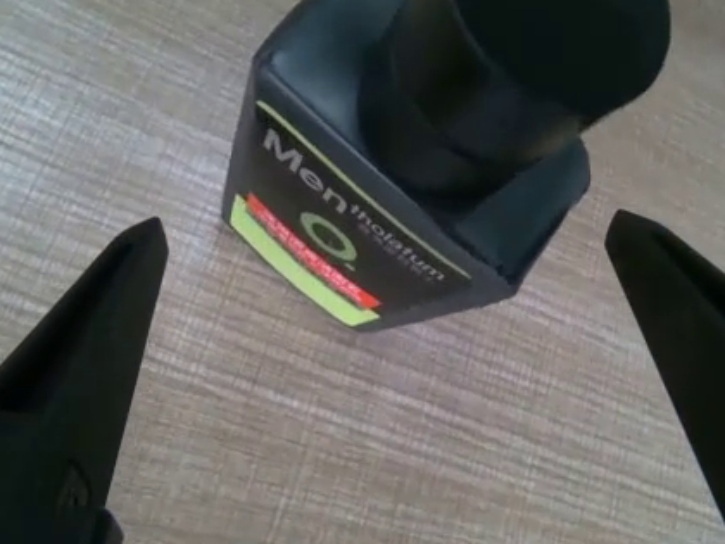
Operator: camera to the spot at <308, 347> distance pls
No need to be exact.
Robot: 7 inches
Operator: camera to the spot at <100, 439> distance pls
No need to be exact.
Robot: 3 inches
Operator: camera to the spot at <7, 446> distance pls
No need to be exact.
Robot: 3 inches
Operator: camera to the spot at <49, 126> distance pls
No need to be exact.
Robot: 7 inches
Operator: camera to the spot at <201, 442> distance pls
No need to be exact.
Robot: 7 inches
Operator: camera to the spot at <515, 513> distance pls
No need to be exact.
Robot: 8 inches
